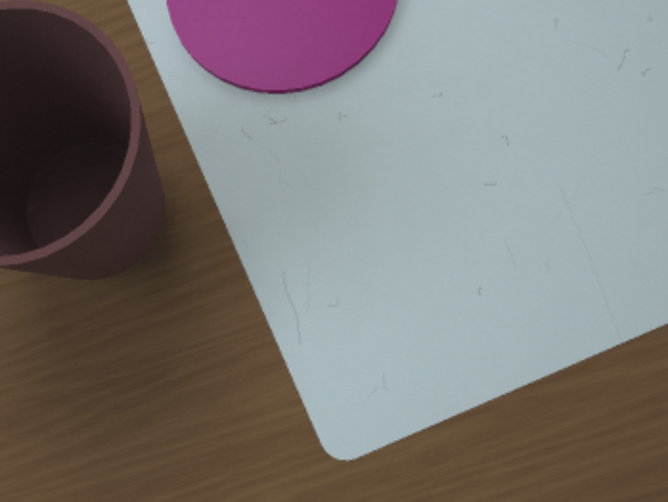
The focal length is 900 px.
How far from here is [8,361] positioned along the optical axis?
0.369 m

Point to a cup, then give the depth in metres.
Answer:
(20, 144), 0.361 metres

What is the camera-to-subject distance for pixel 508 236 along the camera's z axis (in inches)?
14.70

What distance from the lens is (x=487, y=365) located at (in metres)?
0.363

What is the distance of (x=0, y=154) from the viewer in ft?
1.159

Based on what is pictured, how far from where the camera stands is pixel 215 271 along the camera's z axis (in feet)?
1.228

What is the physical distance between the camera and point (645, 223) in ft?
1.224

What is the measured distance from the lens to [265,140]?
38.5 cm

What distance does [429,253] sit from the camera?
0.373 metres
